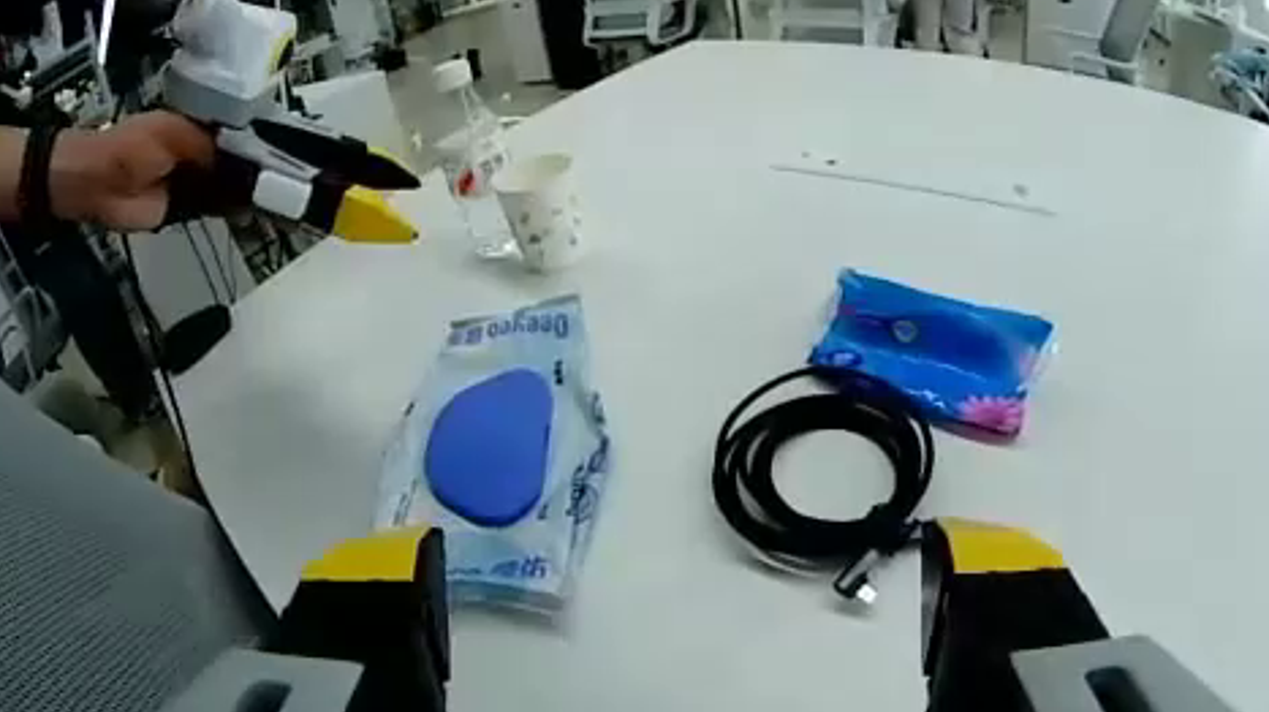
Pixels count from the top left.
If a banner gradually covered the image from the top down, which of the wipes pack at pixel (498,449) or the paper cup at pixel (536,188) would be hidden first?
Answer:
the paper cup
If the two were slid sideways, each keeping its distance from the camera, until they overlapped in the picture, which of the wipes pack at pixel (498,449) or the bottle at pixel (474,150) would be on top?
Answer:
the wipes pack
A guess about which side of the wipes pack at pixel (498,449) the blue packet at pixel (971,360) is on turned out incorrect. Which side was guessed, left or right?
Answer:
left
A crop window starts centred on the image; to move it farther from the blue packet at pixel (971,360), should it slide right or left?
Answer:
left
